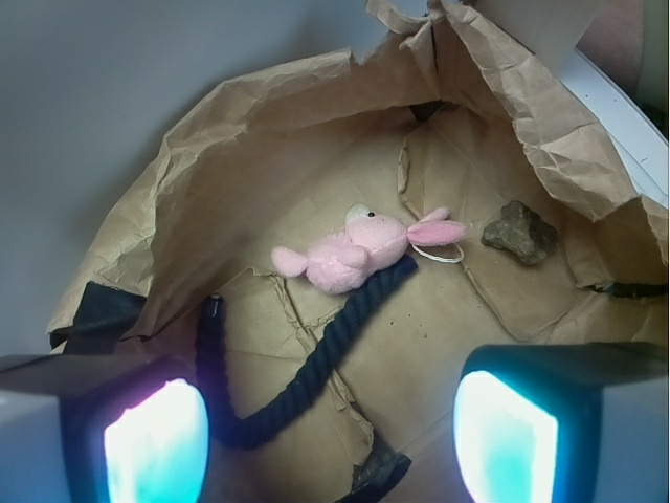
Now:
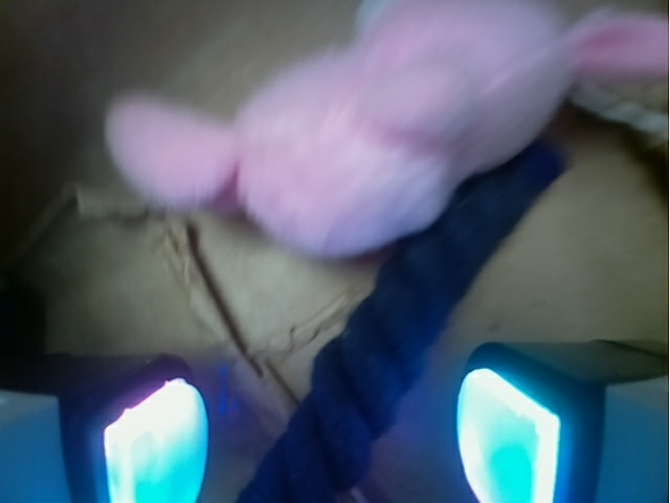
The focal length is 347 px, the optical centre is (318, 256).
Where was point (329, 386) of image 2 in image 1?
[329, 333]
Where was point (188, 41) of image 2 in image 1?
[286, 208]
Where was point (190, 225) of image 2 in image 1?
[284, 279]
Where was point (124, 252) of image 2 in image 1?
[259, 286]
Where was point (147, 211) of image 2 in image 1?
[271, 274]
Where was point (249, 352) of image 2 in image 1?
[303, 325]
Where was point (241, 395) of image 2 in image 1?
[299, 340]
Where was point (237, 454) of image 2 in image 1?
[296, 362]
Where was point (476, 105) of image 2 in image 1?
[370, 256]
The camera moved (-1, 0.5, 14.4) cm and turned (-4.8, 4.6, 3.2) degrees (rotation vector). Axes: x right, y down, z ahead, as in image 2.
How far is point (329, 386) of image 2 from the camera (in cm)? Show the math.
Same point in image 1: (329, 333)
Lens distortion: small
Without the rotation = (329, 333) rotated by (4.8, -4.6, -3.2) degrees = (305, 303)
Shift in y = 303 - 386 = -83 px
Pixels from centre = 303 - 256 = 47 px
Depth = (focal length * move down - pixels from centre * move ahead) / shift = (347 * 0.5 - 47 * 14.4) / (-83) = (173.5 - 676.8) / (-83) = -503.3 / (-83) = 6.1 cm
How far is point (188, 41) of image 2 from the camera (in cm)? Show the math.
Same point in image 1: (286, 208)
Lens distortion: too large to triangulate
Estimated depth: about 8.4 cm
